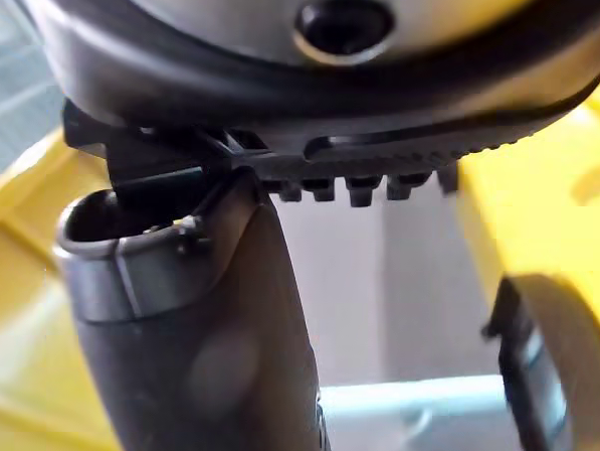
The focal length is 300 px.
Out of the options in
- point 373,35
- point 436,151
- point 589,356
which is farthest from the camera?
point 589,356

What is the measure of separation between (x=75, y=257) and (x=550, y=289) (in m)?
0.27

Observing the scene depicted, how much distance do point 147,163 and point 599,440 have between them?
9.91 inches

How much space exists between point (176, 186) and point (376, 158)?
4.8cm

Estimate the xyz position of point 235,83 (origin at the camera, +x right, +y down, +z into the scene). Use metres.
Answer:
(-0.012, -0.026, 0.056)

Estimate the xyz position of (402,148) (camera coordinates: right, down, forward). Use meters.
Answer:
(0.024, -0.018, 0.071)

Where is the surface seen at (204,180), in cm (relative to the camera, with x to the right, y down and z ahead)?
(-2.1, -1.0, 6.9)

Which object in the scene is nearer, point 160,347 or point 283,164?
point 160,347

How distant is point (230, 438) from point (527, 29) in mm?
93

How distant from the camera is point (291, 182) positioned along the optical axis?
0.10m

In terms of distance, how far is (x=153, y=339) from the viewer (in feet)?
0.17

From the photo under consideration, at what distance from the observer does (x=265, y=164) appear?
0.09m

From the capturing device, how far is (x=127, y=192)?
69mm

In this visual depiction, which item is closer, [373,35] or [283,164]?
[373,35]

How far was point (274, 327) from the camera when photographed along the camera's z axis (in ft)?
0.23

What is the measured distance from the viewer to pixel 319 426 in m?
0.10

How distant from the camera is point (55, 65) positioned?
0.06 m

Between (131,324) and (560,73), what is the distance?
8.9 centimetres

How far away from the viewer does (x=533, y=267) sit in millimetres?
232

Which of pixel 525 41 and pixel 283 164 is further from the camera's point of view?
pixel 283 164

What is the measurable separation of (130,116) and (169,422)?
6.1 centimetres

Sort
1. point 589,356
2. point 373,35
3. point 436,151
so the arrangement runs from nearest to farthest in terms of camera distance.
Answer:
point 373,35 < point 436,151 < point 589,356

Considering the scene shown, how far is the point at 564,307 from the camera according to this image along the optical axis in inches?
7.94
